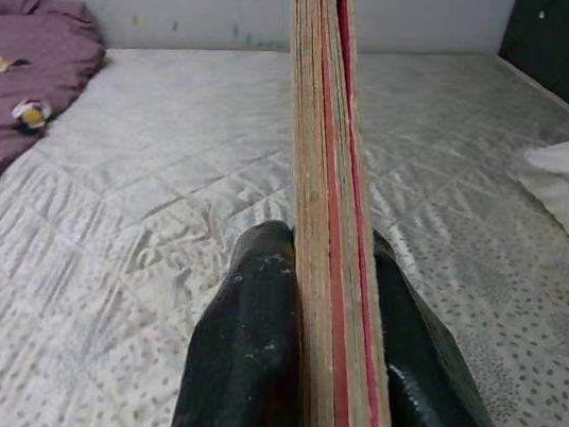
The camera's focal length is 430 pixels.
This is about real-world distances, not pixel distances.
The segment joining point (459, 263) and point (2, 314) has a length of 60 centimeters.
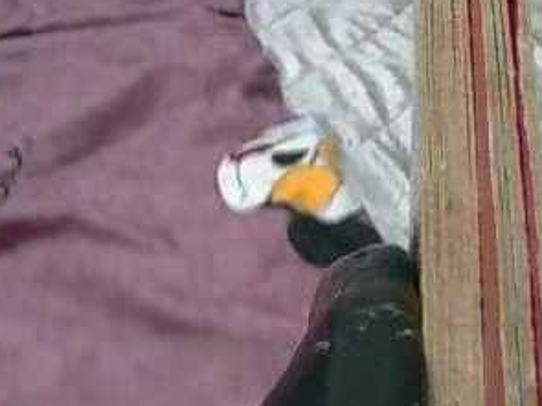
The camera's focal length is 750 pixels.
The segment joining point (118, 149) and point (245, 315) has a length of 17 centimeters.
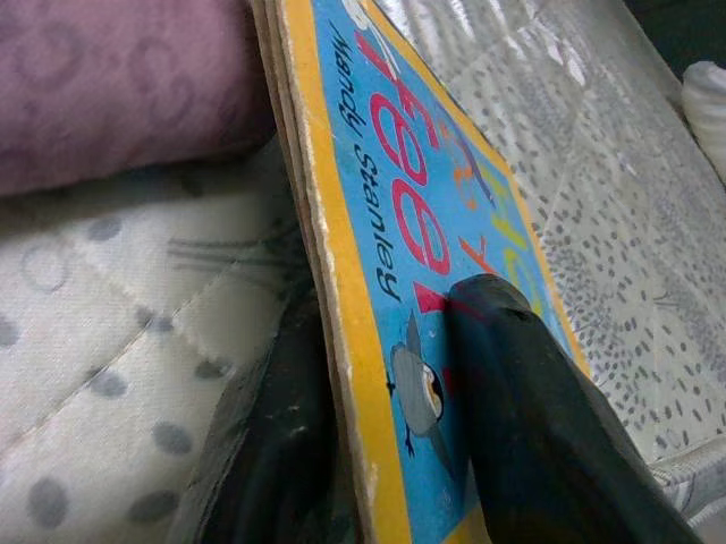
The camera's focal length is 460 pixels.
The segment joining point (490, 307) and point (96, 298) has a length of 7 centimeters.
